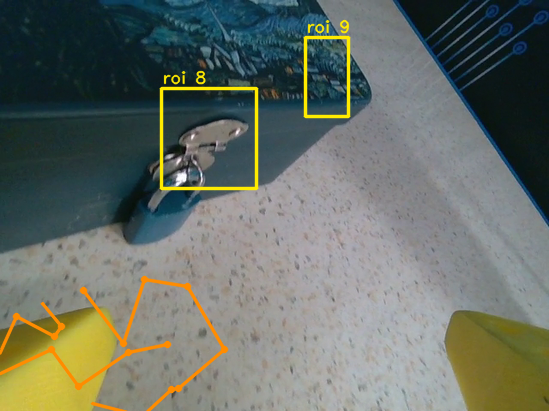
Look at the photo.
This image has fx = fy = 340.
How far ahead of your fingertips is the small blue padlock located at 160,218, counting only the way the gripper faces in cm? 3.7 cm
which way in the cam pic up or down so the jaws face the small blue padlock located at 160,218 Up
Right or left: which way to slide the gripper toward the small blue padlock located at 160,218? Left
